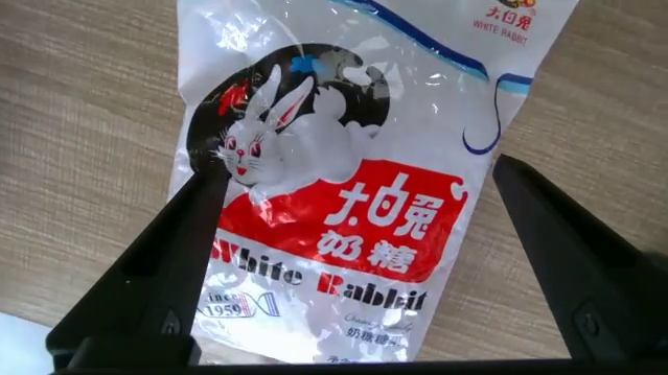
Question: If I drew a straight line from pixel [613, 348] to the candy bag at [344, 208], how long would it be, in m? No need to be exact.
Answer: Around 0.08 m, point to point.

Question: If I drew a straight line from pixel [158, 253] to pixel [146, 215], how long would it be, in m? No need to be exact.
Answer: Around 0.10 m, point to point.

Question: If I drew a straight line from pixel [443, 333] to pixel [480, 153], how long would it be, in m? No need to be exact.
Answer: Around 0.10 m, point to point.

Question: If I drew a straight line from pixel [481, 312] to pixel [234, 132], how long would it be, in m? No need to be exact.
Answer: Around 0.15 m, point to point.

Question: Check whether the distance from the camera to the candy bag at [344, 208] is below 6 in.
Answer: Yes.

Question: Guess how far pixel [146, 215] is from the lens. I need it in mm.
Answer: About 168 mm from the camera.

